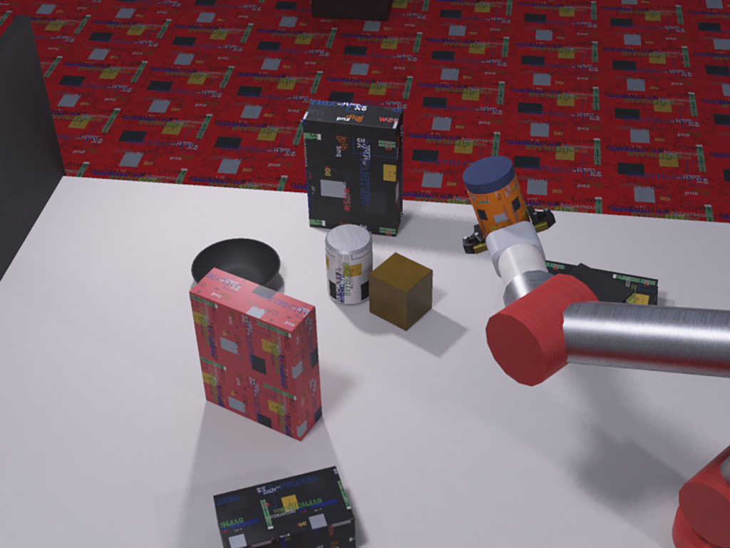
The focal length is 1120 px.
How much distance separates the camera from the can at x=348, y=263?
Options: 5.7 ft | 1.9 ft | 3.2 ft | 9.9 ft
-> 5.7 ft
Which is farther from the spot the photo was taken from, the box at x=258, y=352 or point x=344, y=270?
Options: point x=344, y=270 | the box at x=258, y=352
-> point x=344, y=270
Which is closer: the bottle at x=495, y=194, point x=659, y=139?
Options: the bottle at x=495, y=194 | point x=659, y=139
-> the bottle at x=495, y=194
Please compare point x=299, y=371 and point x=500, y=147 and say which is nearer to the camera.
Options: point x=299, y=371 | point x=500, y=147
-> point x=299, y=371
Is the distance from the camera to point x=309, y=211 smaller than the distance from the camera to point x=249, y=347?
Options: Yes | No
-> No
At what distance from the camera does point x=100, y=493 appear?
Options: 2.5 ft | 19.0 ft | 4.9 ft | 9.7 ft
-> 4.9 ft
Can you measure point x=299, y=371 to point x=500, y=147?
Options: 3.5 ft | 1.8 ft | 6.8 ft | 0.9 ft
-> 6.8 ft
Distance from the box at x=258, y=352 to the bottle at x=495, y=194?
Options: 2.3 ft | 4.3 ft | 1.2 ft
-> 1.2 ft
